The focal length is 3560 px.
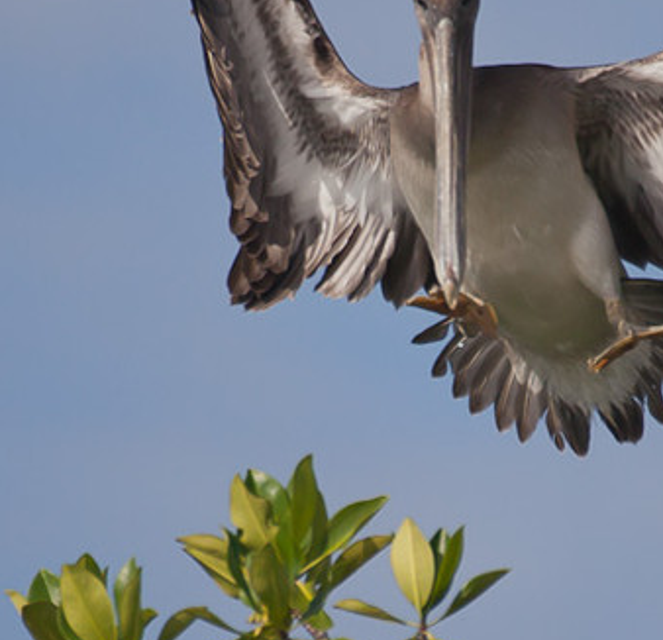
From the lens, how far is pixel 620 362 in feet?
47.3

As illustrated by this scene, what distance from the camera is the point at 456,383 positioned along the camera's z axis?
49.9 ft

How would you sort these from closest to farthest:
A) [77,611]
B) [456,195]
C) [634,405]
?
1. [77,611]
2. [456,195]
3. [634,405]

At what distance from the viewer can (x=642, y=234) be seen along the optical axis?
14.1m

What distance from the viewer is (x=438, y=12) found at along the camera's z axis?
43.2ft

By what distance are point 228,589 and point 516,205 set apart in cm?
607

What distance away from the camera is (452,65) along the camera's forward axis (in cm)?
1303

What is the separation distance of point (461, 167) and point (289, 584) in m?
5.53

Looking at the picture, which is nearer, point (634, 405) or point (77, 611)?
point (77, 611)

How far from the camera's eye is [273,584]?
727cm

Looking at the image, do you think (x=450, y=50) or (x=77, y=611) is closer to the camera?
(x=77, y=611)

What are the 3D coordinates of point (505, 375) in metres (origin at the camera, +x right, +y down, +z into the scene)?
(0.74, 0.24, 15.05)

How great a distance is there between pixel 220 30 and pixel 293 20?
0.30 m

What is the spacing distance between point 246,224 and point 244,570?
7280 mm

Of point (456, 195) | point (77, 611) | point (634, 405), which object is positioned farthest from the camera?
point (634, 405)

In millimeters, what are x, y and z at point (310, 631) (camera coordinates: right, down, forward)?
(-43, 648, 7414)

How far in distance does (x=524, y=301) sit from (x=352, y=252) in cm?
126

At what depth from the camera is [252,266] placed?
1479cm

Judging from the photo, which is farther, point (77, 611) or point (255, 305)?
point (255, 305)

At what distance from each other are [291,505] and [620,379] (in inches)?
282

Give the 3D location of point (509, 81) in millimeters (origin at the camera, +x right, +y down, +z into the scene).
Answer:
(675, -906, 13525)

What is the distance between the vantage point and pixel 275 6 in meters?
14.2

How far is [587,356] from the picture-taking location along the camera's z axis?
14.4m
